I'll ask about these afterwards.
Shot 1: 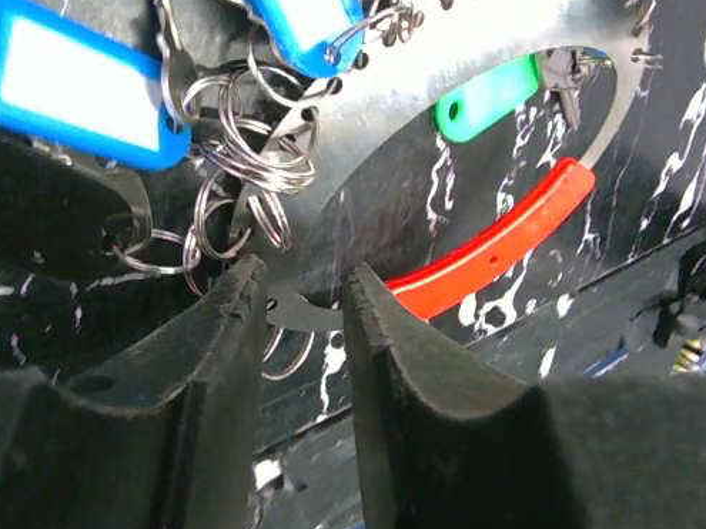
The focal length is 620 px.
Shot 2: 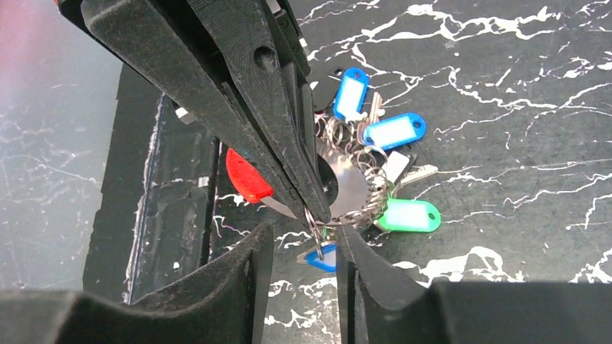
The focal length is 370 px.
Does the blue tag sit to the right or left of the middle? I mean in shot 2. right
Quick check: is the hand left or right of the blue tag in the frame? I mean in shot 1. right
